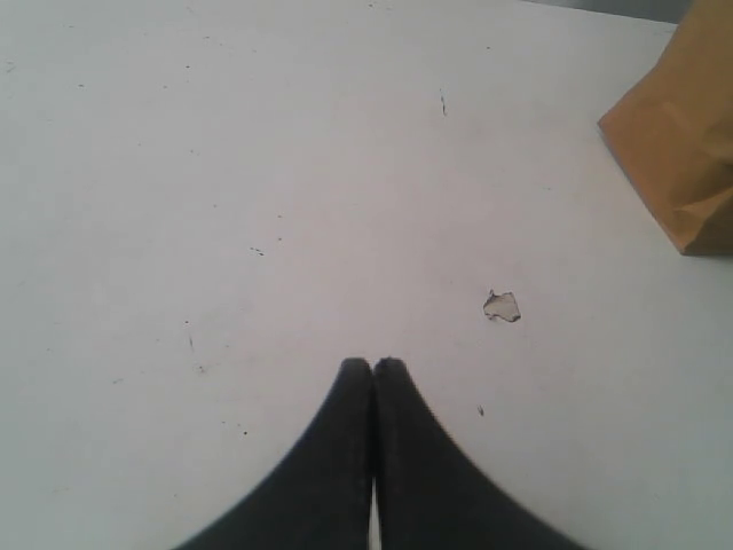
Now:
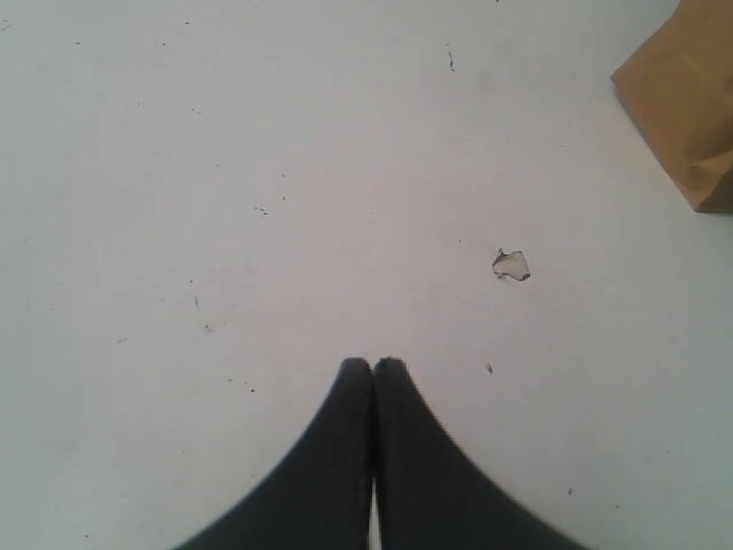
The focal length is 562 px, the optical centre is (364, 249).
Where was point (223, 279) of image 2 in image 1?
[218, 319]
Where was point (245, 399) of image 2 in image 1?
[237, 442]
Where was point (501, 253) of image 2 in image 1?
[492, 294]
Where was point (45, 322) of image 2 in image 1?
[40, 363]
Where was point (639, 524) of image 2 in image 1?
out of view
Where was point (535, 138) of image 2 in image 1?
[525, 181]
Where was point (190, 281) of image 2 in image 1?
[185, 321]
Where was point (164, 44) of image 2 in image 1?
[165, 87]
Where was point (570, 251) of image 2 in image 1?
[560, 293]
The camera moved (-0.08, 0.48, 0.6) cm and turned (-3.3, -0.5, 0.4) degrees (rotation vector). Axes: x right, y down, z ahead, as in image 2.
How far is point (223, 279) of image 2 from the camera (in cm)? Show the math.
Same point in image 1: (218, 319)
Lens distortion: small
With the camera's turn undone = (218, 319) rotated by (3.3, 0.5, -0.4) degrees = (224, 287)
Shift in y = 287 - 279 = 8 px, too small to triangulate
Estimated depth ≈ 28.0 cm
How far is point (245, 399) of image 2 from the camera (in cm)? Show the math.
Same point in image 1: (237, 442)
Lens distortion: small
With the camera's turn undone = (237, 442) rotated by (3.3, 0.5, -0.4) degrees = (246, 407)
Shift in y = 407 - 399 = 8 px, too small to triangulate
Estimated depth ≈ 23.9 cm
